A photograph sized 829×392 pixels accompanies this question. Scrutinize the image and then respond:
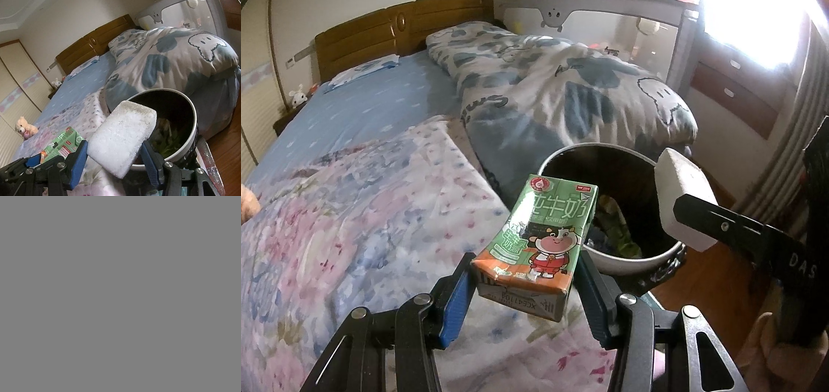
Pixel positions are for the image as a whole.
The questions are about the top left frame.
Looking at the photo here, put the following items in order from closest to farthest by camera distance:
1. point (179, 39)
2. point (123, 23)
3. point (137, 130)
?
point (137, 130) < point (179, 39) < point (123, 23)

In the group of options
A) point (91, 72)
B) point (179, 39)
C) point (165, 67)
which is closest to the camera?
point (165, 67)

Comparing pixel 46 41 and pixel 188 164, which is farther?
pixel 46 41

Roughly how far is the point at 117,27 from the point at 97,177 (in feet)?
7.815

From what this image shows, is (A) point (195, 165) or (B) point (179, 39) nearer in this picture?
(A) point (195, 165)

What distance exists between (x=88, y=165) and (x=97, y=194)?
0.075 meters

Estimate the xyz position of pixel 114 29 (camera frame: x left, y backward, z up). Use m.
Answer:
(0.100, -1.987, 1.366)

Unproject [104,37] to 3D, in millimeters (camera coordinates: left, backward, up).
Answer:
(303, -2046, 1231)

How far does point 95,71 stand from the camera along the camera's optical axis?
1.282 m

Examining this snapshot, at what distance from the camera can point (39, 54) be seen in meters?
2.085

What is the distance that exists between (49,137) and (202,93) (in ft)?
2.218

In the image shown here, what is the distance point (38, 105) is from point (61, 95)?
3.552 ft

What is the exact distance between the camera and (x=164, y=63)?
0.347 meters

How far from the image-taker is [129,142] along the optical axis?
0.355 feet

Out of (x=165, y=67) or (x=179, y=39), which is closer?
(x=165, y=67)

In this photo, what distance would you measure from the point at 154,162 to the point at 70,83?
1687mm

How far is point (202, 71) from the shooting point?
287 millimetres

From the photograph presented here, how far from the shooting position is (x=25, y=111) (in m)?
1.543

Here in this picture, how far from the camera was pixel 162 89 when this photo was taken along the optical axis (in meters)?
0.274

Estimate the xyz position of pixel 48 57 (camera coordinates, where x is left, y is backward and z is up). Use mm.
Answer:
(1640, -2164, 1002)

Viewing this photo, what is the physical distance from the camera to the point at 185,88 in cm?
31.3

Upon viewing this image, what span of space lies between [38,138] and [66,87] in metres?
1.150

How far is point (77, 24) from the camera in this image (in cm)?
190.9
